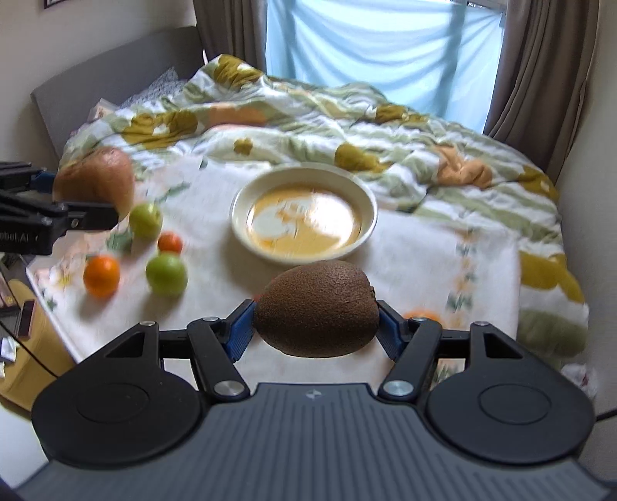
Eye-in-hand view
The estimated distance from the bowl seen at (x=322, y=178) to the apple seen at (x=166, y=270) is 27.1 cm.
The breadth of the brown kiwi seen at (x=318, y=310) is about 5.4 cm.
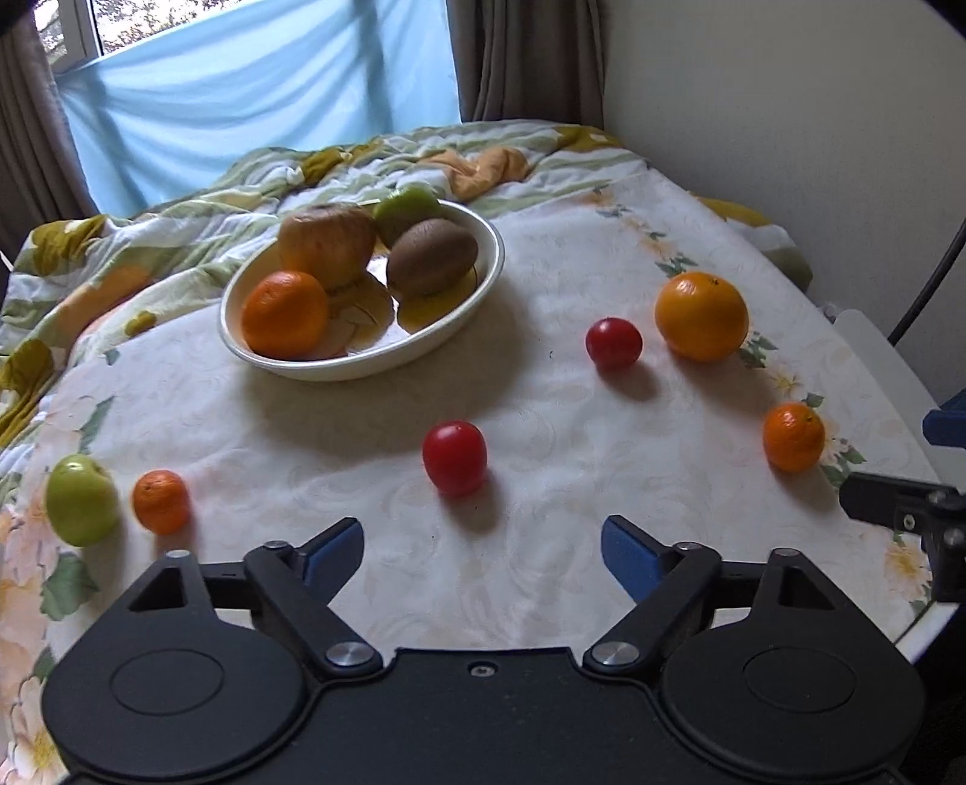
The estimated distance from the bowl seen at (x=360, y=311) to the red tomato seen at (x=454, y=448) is 14.1 cm.
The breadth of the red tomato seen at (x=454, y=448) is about 2.8 cm.
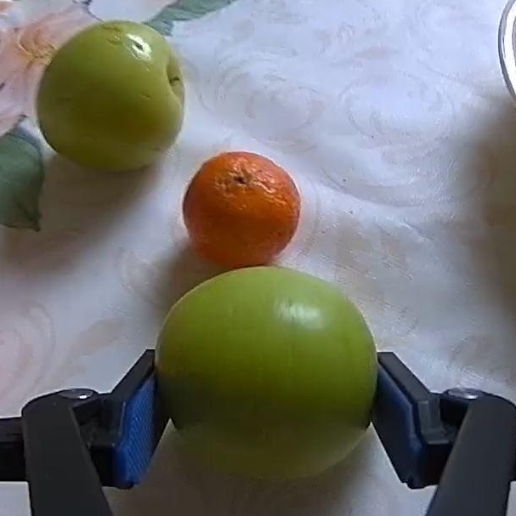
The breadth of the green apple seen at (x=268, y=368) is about 4.2 cm.
